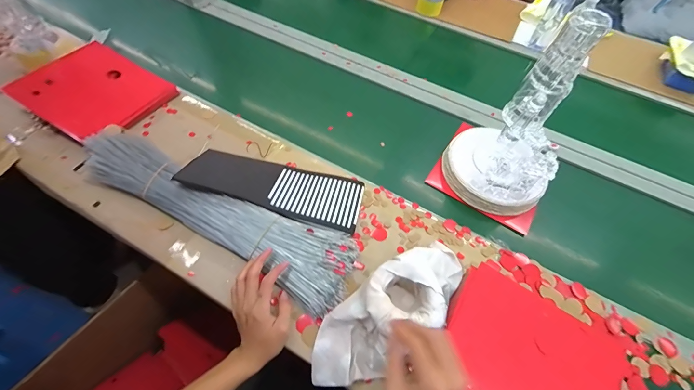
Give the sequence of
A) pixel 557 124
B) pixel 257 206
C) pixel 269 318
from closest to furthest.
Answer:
pixel 269 318
pixel 257 206
pixel 557 124

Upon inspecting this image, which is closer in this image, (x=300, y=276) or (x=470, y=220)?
(x=300, y=276)

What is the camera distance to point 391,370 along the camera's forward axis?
0.323m

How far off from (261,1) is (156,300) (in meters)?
1.205

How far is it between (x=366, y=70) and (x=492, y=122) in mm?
359

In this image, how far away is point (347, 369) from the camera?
17.00 inches

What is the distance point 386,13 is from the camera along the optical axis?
132.2 centimetres

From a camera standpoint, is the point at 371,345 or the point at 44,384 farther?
the point at 44,384

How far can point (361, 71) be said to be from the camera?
2.790ft

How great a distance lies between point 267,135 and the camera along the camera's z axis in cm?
69.3

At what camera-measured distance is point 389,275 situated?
18.73 inches

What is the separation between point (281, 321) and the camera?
446 millimetres

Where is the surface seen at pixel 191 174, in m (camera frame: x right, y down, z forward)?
(-0.280, -0.037, 0.554)

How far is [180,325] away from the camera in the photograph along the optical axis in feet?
3.147

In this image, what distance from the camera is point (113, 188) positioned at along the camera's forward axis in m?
0.572

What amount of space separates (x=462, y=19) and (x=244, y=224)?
1.112 metres

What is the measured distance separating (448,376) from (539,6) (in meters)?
1.269

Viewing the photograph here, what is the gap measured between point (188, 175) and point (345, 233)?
0.297m

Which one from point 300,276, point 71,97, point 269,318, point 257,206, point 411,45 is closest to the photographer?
point 269,318

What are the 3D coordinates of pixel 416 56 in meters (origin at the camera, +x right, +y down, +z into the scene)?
(0.344, -0.692, 1.534)

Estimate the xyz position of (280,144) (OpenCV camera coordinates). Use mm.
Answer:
(-147, -113, 682)

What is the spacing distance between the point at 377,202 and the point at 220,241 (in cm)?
29.9

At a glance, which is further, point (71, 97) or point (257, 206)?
point (71, 97)
